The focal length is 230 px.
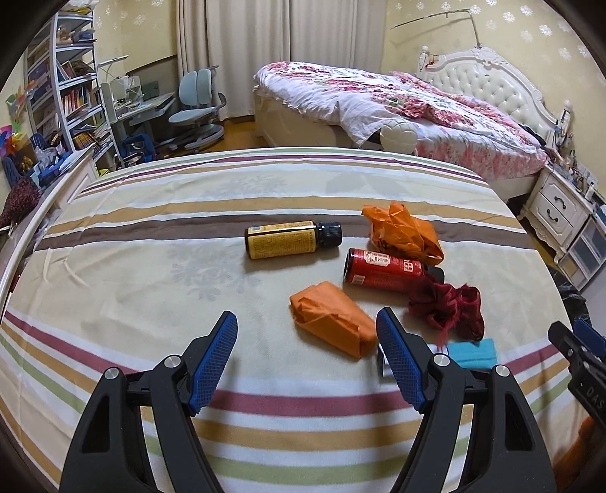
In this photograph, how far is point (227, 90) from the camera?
1.998 metres

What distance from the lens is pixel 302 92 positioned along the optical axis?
2.597ft

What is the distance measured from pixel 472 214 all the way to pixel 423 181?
0.079 metres

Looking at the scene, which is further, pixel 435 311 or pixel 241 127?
pixel 241 127

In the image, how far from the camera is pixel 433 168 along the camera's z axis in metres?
0.297

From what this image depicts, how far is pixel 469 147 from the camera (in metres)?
0.592

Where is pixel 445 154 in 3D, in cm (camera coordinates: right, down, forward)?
(43.5, -31.2, 58.0)

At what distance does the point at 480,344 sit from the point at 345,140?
0.686 meters

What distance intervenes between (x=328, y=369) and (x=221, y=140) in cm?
236.7

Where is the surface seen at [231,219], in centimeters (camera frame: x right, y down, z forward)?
(-6.9, -3.3, 20.8)

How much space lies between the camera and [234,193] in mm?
238

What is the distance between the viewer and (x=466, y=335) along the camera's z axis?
12.3 cm

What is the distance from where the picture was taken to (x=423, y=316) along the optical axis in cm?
13.7

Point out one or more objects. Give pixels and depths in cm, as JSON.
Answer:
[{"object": "folded orange paper wad", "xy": [330, 319], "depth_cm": 12.5}, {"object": "striped table", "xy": [152, 266], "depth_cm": 16.9}, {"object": "red bottle", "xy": [383, 269], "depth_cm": 14.2}, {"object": "crumpled orange plastic bag", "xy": [402, 231], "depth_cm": 14.6}, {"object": "yellow-labelled bottle", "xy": [292, 239], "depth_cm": 16.5}, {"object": "teal tube", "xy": [474, 353], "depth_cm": 11.3}]

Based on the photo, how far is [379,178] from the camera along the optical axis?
26.0cm

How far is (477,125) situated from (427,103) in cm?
40.3

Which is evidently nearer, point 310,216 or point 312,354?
point 312,354

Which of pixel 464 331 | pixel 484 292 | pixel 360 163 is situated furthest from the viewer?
pixel 360 163
